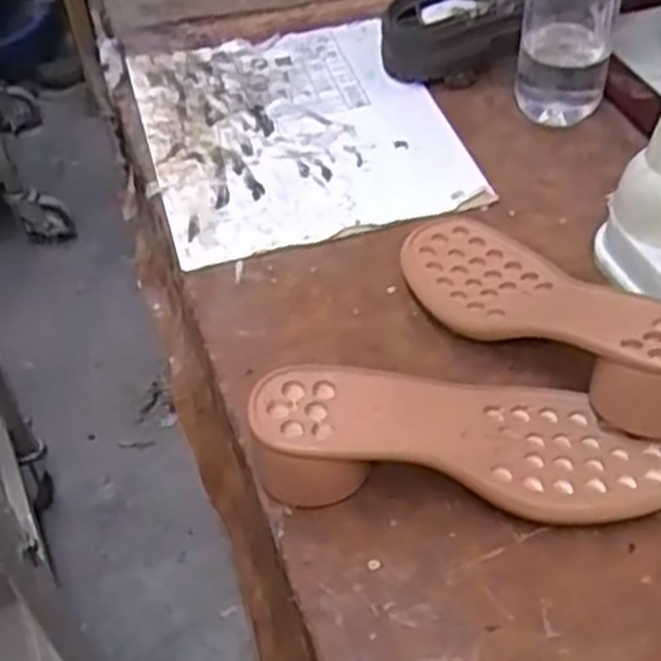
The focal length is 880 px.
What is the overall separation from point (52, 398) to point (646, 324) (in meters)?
1.185

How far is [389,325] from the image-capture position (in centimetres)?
57.0

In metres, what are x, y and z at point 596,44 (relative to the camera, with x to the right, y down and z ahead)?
(0.200, -0.211, 0.680)

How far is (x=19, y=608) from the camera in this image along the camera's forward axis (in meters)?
1.007

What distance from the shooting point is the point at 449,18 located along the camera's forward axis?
744 millimetres

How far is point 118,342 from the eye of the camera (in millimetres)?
1511

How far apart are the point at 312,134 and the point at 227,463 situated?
0.934 ft

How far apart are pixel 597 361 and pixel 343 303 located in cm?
17.8

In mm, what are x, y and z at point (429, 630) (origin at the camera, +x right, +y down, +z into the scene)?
(49, 148, 418)

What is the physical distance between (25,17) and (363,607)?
6.653 ft

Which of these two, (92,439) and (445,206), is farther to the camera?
(92,439)

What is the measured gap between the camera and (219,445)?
59.1cm

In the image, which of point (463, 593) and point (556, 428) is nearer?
point (463, 593)

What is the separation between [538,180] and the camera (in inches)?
26.44

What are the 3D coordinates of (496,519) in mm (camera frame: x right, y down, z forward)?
(89, 102, 460)

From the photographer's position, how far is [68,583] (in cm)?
121.1

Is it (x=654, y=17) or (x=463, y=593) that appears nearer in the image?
(x=463, y=593)

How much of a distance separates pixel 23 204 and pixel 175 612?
87.7cm

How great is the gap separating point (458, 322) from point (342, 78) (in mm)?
315

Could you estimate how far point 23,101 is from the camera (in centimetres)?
204.4

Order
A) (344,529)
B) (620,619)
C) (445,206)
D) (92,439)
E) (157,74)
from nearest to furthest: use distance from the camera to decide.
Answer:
(620,619)
(344,529)
(445,206)
(157,74)
(92,439)

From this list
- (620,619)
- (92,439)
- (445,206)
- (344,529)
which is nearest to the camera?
(620,619)

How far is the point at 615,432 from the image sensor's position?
0.485 metres
